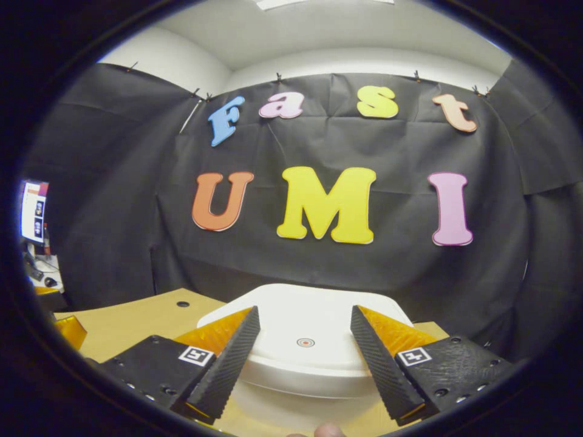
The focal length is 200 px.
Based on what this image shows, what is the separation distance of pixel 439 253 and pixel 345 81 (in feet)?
3.257

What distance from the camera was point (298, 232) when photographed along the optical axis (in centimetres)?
70.0

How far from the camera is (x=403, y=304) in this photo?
54.7 centimetres

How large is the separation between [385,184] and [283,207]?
384 mm

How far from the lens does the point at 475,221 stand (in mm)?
463

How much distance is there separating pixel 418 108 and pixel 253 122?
0.788 m

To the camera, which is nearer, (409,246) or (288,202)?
(409,246)

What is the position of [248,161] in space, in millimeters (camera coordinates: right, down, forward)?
(-192, -284, 813)

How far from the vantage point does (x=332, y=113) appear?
72.3 centimetres

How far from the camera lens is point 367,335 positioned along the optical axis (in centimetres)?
9.6

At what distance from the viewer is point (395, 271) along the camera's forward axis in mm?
565

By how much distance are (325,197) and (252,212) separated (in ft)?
0.978

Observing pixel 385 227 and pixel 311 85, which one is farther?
pixel 311 85

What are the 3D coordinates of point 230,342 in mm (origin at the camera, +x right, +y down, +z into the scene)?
(-36, 78, 84)

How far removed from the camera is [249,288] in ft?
2.386

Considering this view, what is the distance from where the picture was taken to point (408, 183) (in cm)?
58.7

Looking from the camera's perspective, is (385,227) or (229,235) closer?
(385,227)

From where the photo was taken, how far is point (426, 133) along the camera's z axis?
574 mm

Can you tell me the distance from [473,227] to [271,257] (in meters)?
0.780

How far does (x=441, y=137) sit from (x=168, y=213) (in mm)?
1365

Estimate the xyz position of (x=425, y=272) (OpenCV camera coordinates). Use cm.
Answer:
(45.6, 20.7, 52.6)
